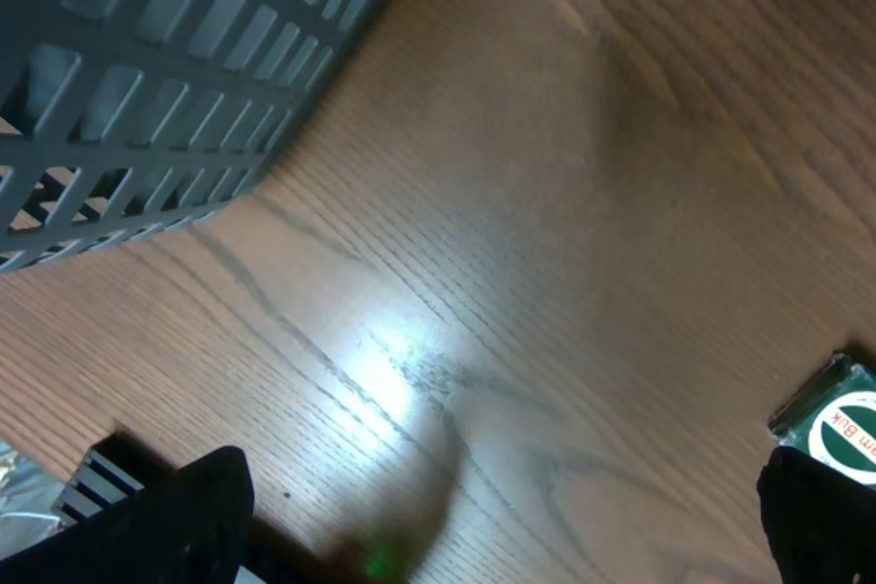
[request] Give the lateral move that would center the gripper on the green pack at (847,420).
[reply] To line the gripper up with the green pack at (847,420), it needs to move 19.4 cm right.
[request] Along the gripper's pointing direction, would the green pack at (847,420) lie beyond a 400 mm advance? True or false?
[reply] false
